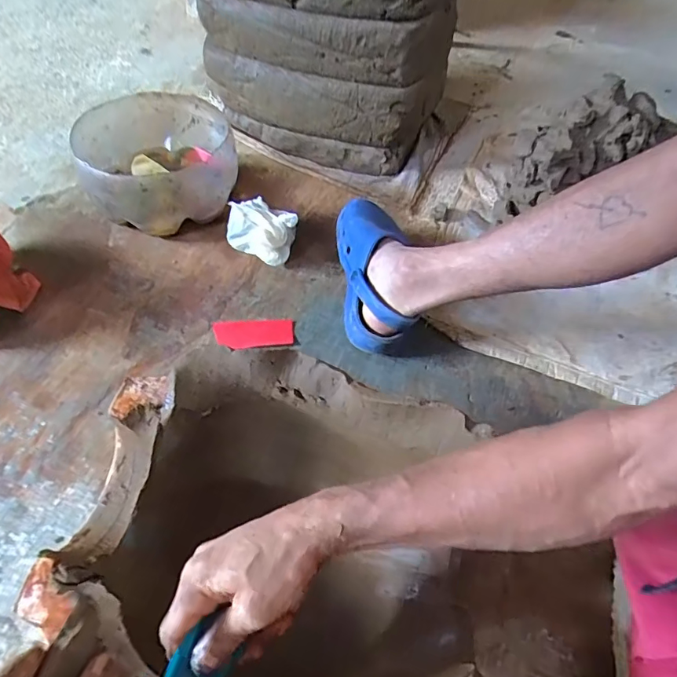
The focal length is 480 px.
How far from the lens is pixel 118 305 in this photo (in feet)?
2.291

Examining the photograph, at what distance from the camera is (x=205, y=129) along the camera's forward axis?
857 mm

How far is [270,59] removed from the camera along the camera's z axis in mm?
809

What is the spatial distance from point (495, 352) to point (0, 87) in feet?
3.904

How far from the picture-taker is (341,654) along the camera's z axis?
0.397 metres

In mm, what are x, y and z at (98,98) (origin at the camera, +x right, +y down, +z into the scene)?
(-532, -532, 1053)

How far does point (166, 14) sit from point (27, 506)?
1393 millimetres

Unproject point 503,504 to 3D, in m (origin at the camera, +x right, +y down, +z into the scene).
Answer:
(0.113, 0.114, 0.327)

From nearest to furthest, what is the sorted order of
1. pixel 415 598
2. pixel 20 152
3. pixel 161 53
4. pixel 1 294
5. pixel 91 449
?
pixel 415 598 < pixel 91 449 < pixel 1 294 < pixel 20 152 < pixel 161 53

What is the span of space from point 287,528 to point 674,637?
317mm

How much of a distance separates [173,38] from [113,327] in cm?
97.8

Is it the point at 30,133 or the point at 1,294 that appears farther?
the point at 30,133

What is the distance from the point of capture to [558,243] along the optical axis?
492 mm

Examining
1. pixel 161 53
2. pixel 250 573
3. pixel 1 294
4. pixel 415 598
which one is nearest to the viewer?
pixel 250 573

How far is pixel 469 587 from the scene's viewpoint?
19.60 inches

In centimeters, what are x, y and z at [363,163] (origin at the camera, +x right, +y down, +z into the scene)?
(4.8, -33.8, 91.9)

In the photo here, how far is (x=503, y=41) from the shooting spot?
4.644ft

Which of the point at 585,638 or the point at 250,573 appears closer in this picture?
the point at 250,573

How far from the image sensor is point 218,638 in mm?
327

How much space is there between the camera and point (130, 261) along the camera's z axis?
757 millimetres

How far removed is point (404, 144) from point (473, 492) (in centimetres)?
73.4

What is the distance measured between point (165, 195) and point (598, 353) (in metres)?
0.674
